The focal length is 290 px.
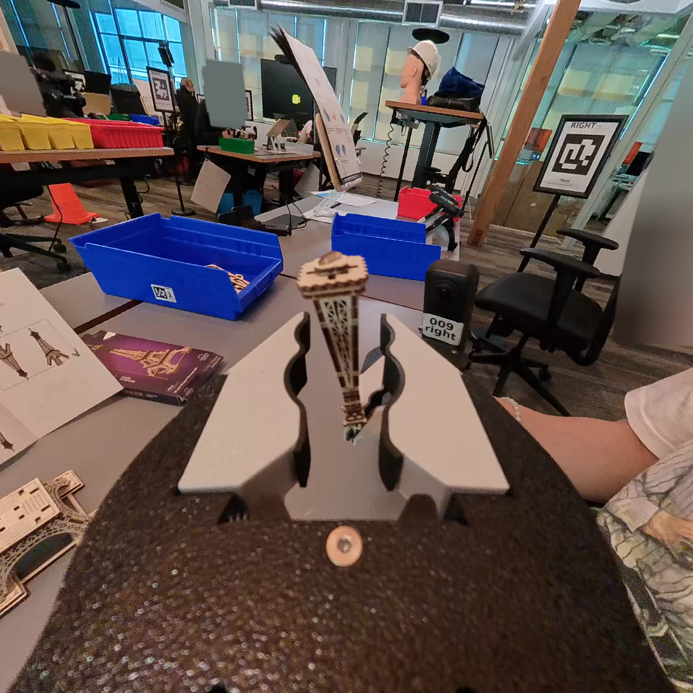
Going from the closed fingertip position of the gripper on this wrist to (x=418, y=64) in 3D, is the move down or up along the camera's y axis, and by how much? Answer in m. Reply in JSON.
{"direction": "up", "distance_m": 2.106}

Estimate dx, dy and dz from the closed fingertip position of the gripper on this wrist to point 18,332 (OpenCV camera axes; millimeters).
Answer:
(-347, 0, 155)

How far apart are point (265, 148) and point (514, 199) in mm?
3787

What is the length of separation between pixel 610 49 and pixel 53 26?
8663mm

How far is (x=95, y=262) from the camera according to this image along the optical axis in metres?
0.497

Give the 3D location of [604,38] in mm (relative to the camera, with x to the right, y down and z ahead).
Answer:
(3905, -4659, 4402)

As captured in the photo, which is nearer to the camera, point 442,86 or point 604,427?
point 604,427

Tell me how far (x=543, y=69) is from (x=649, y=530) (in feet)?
13.320

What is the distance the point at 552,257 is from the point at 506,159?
2967mm

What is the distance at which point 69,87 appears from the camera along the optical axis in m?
1.678

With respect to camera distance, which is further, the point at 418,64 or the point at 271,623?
the point at 418,64

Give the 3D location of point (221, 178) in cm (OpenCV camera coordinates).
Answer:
(-132.0, -177.9, 307.8)

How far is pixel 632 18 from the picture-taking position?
3854mm

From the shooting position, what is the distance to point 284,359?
0.333 ft

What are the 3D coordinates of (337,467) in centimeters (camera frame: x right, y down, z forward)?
(-1.0, 13.6, 32.6)

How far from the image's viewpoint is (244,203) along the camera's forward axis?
3.319 meters

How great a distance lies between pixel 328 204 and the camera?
1.208 metres

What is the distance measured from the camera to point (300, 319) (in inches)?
4.93

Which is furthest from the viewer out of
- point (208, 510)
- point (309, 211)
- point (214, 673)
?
point (309, 211)

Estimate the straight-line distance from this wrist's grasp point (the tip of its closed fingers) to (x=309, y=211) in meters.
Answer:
1.236

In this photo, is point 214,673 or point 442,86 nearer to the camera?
point 214,673

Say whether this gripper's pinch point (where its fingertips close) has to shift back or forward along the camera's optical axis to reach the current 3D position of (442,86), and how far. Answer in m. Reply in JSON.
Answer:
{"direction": "forward", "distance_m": 2.080}

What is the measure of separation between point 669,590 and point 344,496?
24.9 cm

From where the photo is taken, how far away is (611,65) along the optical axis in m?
4.557

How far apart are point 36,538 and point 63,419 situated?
0.477ft

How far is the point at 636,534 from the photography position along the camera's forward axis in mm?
232

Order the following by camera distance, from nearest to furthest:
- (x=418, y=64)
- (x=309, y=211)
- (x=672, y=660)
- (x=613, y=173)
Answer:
(x=672, y=660), (x=309, y=211), (x=418, y=64), (x=613, y=173)
